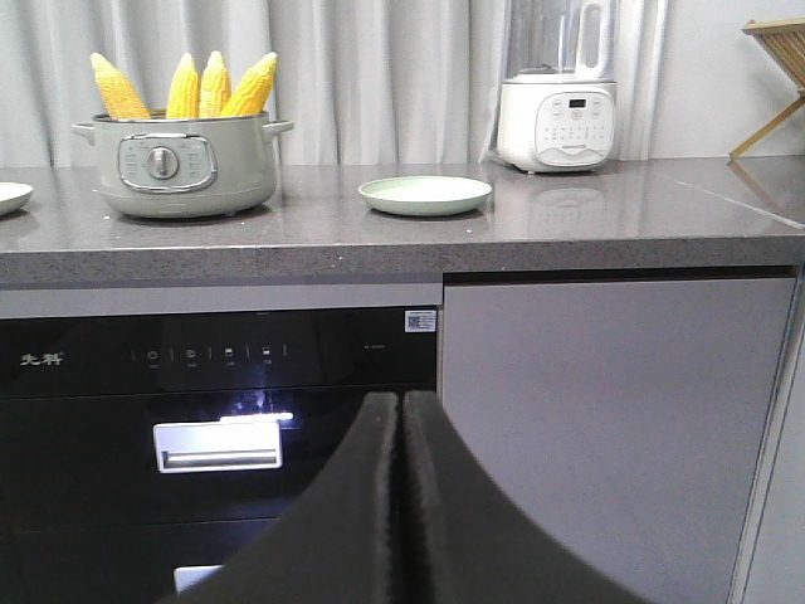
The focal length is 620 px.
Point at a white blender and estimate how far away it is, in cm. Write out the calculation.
Position in the image: (557, 93)
Endpoints: (502, 86), (615, 86)
Span in the image = 615 - 502 = 113 px
Physical span: about 20.5 cm
Depth = focal length * physical span / span in the image = 620 * 20.5 / 113 = 112.5 cm
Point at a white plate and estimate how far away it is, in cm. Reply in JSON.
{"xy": [15, 194], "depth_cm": 88.4}
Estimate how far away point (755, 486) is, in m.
0.907
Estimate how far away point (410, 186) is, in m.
0.994
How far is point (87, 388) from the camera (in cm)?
79.7
